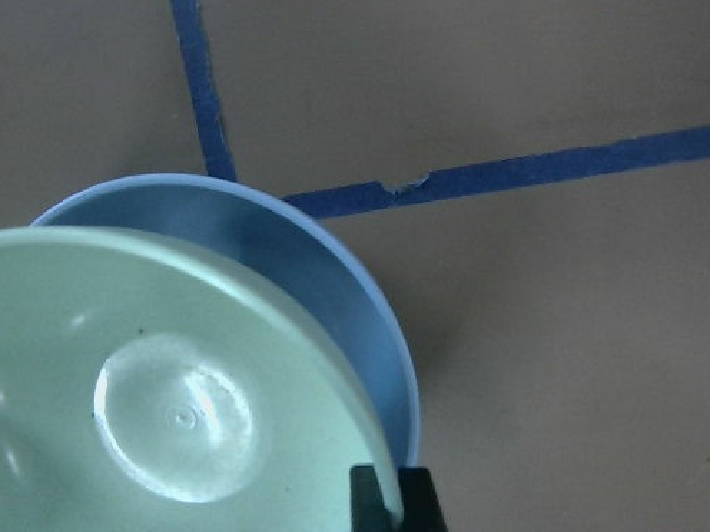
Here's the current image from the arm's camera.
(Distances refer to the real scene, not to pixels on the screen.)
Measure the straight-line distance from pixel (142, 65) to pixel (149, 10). 0.7 inches
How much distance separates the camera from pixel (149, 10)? 8.7 inches
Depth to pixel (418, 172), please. 8.7 inches
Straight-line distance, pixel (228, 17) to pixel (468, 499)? 7.4 inches
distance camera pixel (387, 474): 5.5 inches
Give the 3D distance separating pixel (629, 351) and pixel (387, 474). 4.8 inches
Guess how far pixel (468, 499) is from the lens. 9.7 inches
